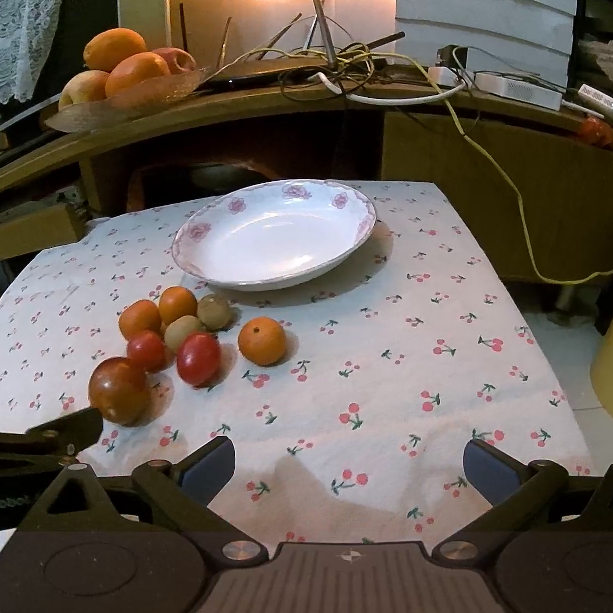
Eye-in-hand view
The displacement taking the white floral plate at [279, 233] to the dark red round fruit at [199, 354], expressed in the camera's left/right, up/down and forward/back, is 1 in left, 5 in down and 5 in back.
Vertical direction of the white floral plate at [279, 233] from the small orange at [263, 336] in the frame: up
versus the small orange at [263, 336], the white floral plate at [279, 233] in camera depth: farther
